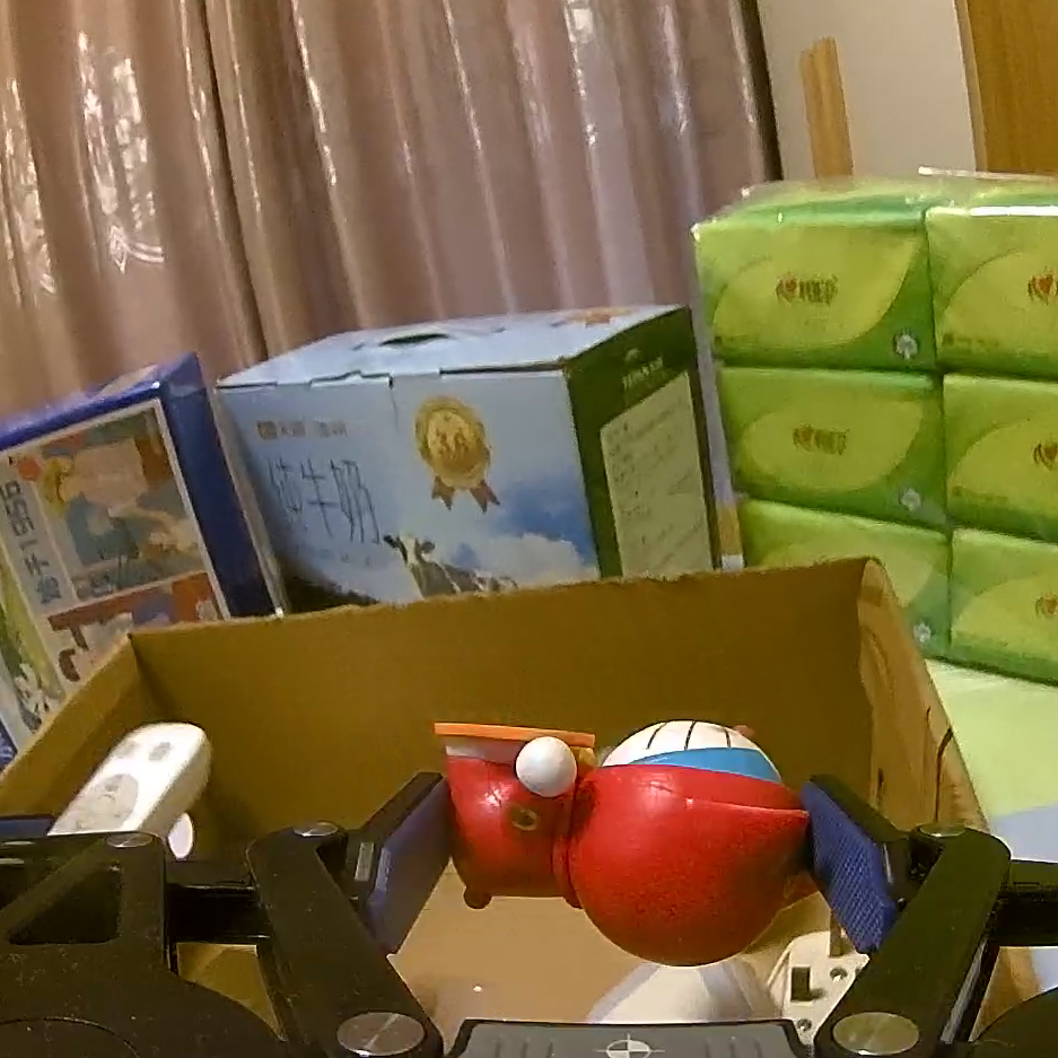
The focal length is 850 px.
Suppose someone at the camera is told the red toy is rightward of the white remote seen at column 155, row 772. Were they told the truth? yes
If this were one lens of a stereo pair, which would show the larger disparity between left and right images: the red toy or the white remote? the red toy
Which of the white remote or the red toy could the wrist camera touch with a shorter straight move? the red toy
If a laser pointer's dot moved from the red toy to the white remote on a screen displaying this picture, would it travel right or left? left
